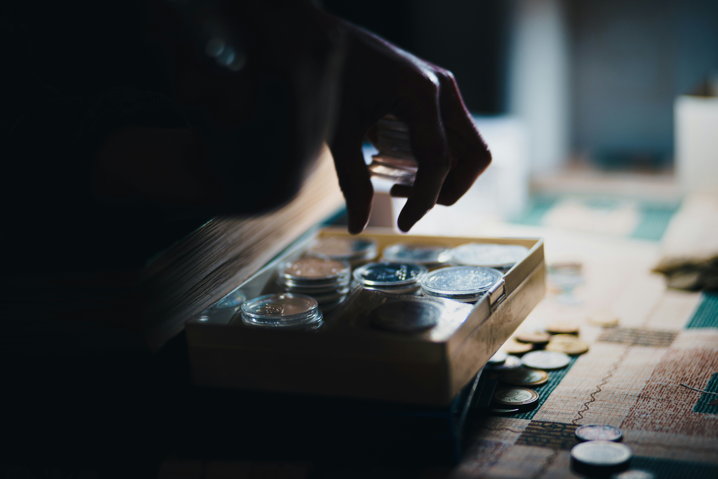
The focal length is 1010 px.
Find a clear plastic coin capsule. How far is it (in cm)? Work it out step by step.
Pixel: (460, 283)
Opposite edges: (421, 286), (502, 276)
Size in pixels = √((502 - 421)² + (286 - 276)²) = 82 px
Real size ≈ 4.5 cm
Distance = focal length × real size / size in pixels = 1010 × 4.5 / 82 = 55.4 cm
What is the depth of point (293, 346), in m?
0.492
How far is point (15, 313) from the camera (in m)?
0.517
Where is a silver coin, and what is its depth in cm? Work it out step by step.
Pixel: (406, 315)
Opposite edges: (371, 318), (442, 312)
Size in pixels = √((442 - 371)² + (318 - 312)²) = 71 px
Real size ≈ 3.6 cm
Distance = focal length × real size / size in pixels = 1010 × 3.6 / 71 = 51.2 cm
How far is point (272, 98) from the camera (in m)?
0.436
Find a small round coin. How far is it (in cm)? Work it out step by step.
Pixel: (601, 453)
Opposite edges: (571, 452), (632, 454)
Size in pixels = √((632 - 571)² + (454 - 452)²) = 61 px
Real size ≈ 2.9 cm
Distance = focal length × real size / size in pixels = 1010 × 2.9 / 61 = 48.0 cm
